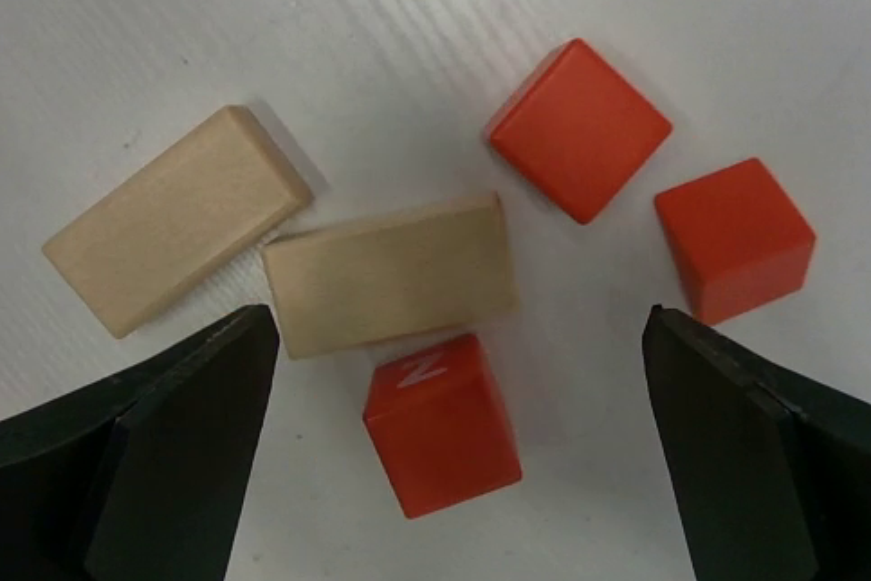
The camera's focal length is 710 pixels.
Input: narrower than 70 mm, the pale tan block at (199, 206)?
Output: yes
Input: What's the z-distance of the pale tan block at (199, 206) from the camera?
Output: ~170 mm
Input: For the lettered red cube at (439, 428), is its width over 50 mm?
Output: no
